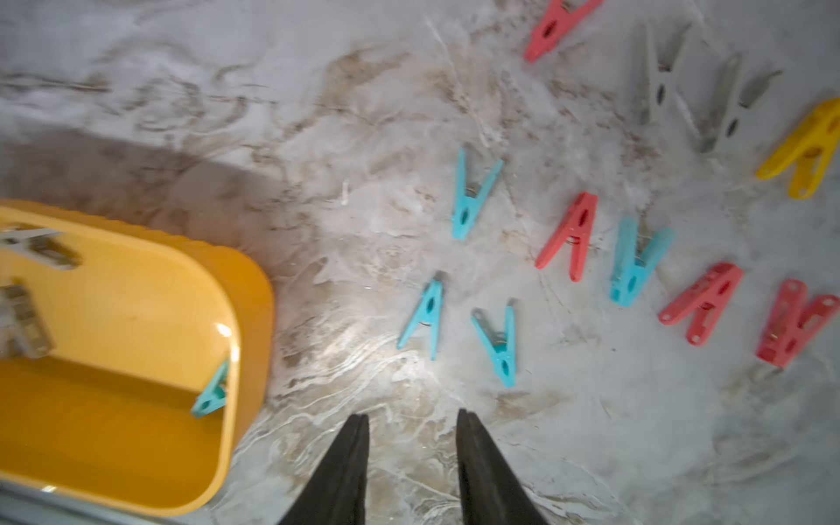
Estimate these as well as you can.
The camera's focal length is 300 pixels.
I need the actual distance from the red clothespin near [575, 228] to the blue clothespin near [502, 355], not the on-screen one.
96 mm
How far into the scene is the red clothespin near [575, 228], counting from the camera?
197 mm
